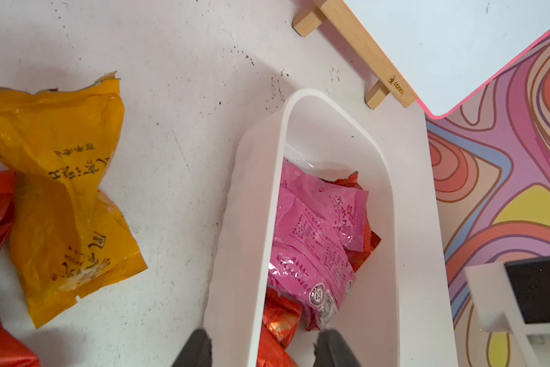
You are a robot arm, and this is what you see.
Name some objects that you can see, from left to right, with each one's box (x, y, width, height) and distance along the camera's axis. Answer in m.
red snack packet: [262, 287, 40, 61], 0.234 m
pink snack packet: [268, 160, 87, 170], 0.232 m
pink snack packet: [280, 159, 89, 92], 0.282 m
red snack packet: [325, 172, 56, 100], 0.297 m

